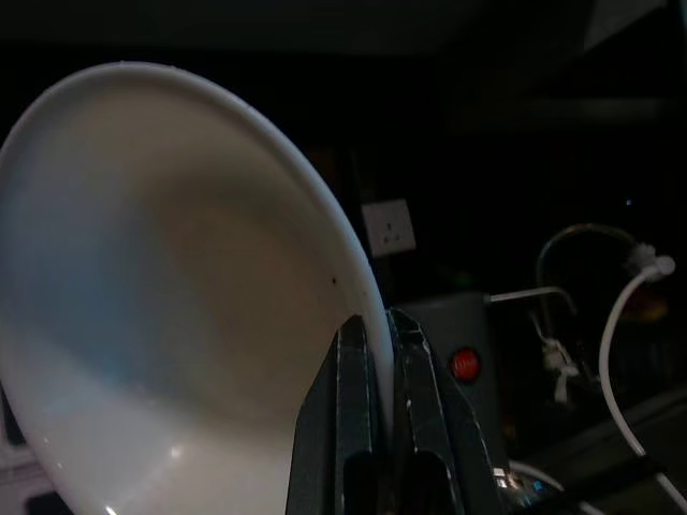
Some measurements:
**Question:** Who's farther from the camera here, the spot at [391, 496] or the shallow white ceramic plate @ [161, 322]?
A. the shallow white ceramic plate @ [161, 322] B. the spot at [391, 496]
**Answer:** A.

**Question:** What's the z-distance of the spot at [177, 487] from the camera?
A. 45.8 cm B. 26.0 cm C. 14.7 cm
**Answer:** C.

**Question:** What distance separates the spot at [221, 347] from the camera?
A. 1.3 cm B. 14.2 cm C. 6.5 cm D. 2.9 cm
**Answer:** B.

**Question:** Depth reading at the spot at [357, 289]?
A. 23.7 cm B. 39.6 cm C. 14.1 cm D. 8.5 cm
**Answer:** D.

